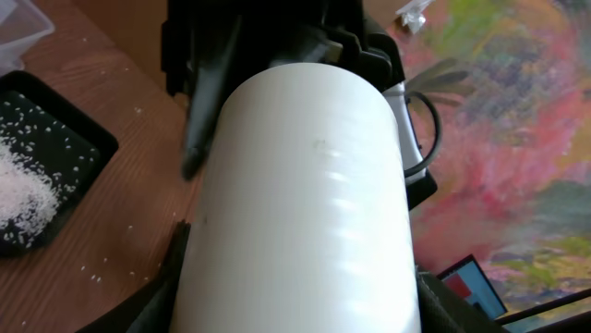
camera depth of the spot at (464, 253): 1.353 metres
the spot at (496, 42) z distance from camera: 0.949 metres
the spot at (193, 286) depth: 0.067 metres
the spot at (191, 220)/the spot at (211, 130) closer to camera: The spot at (211, 130)
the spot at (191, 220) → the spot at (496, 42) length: 1.056 metres
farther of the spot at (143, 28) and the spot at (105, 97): The spot at (143, 28)
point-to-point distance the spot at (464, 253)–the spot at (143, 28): 1.507 metres
